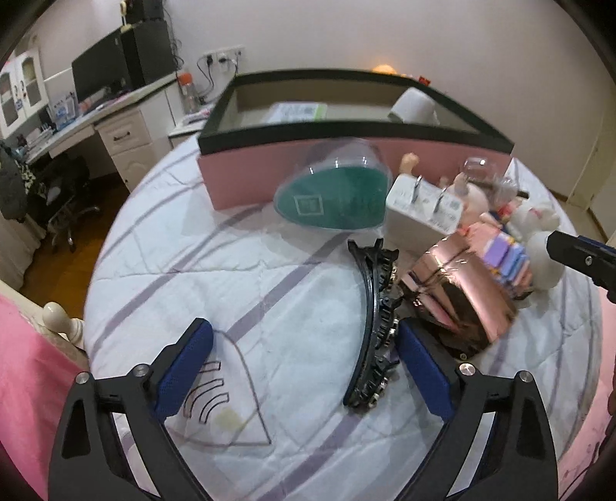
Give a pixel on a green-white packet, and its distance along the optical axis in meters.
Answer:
[298,112], 0.192 meters

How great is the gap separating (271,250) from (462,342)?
11.3 centimetres

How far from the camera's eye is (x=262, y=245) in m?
0.142

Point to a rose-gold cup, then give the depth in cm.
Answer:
[458, 305], 8.1 cm

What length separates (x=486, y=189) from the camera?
14.1 cm

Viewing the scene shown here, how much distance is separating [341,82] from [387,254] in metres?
0.301

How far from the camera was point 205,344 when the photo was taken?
0.316 ft

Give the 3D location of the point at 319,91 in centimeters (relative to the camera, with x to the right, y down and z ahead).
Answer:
(2.5, -23.8, 29.2)

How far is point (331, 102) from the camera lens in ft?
0.975

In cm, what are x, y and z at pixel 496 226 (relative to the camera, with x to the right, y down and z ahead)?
(12.5, -1.7, 11.4)

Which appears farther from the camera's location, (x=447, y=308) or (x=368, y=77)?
(x=368, y=77)

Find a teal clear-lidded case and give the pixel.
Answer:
(335, 200)

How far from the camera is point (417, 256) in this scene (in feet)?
0.421

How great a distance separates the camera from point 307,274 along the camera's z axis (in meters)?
0.129

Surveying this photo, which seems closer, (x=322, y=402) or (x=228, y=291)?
(x=322, y=402)

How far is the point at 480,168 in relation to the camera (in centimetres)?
13.6

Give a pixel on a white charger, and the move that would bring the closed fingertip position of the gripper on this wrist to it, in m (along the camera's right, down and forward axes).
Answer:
(424, 208), offset (0.060, -0.057, -0.026)

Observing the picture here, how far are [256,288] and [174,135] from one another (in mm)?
1194

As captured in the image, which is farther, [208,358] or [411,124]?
[411,124]

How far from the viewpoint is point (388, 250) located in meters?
0.127

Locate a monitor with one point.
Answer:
(100,81)

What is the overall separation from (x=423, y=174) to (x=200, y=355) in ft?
0.633
